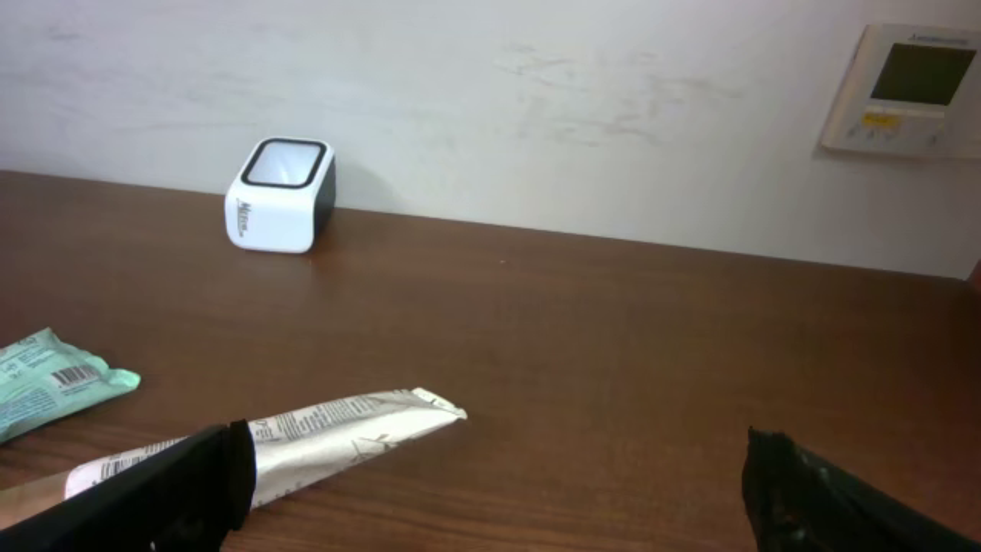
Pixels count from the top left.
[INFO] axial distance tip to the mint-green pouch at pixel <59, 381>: 17.3 centimetres
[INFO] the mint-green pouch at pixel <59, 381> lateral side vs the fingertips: Left
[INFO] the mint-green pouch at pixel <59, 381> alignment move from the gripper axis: Left 26.2 centimetres / down 11.3 centimetres
